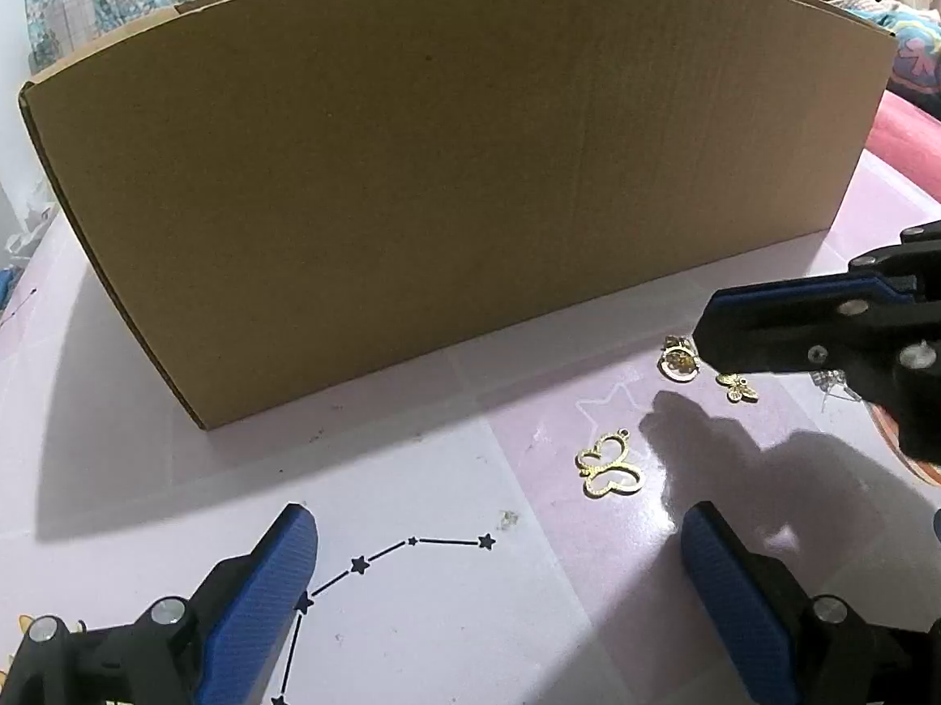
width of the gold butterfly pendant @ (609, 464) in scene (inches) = 0.6
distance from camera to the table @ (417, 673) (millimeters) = 100
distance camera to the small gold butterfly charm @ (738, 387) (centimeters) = 15.1
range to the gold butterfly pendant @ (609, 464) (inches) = 5.3
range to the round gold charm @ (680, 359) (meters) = 0.159
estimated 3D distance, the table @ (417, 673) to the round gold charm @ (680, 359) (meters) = 0.124
